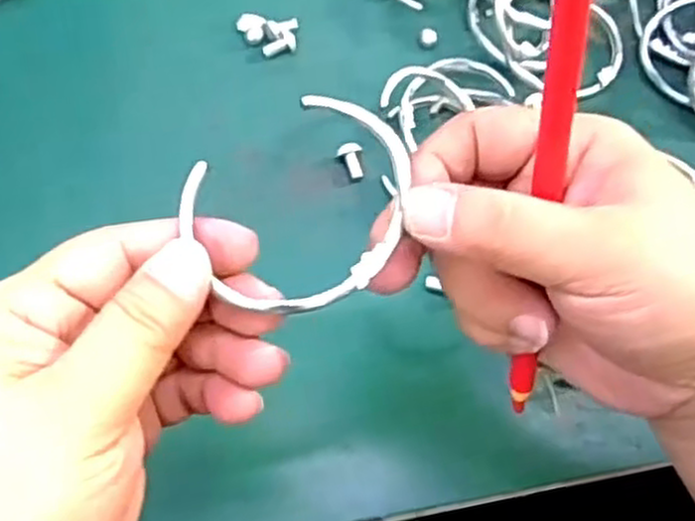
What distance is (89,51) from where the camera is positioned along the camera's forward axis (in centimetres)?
40.7

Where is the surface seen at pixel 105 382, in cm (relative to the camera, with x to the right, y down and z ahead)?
(-5.9, 2.9, 18.8)

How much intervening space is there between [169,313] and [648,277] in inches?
4.87

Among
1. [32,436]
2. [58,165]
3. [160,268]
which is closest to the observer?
[32,436]

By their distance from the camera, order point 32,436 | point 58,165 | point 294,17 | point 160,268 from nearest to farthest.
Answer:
1. point 32,436
2. point 160,268
3. point 58,165
4. point 294,17

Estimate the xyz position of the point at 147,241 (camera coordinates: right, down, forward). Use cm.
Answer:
(-5.6, -0.5, 21.4)

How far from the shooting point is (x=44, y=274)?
0.206 metres

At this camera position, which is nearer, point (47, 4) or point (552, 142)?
point (552, 142)

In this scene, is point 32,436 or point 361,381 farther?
point 361,381

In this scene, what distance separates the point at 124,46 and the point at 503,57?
0.202 meters

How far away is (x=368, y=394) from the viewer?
0.449 meters

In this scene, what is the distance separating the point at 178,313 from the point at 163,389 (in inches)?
1.77

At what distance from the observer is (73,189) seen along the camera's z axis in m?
0.373

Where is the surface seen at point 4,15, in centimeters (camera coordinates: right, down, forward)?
(-18.6, -13.2, 40.6)

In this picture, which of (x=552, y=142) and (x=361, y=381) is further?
(x=361, y=381)

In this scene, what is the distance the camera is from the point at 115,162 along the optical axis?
0.381 metres

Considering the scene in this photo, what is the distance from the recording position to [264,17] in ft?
1.359

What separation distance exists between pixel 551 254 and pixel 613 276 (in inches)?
0.64

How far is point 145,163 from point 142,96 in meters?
0.041

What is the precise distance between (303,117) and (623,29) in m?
0.182

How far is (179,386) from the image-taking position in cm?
23.9

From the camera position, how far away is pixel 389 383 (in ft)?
1.469

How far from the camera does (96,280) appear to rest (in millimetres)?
207
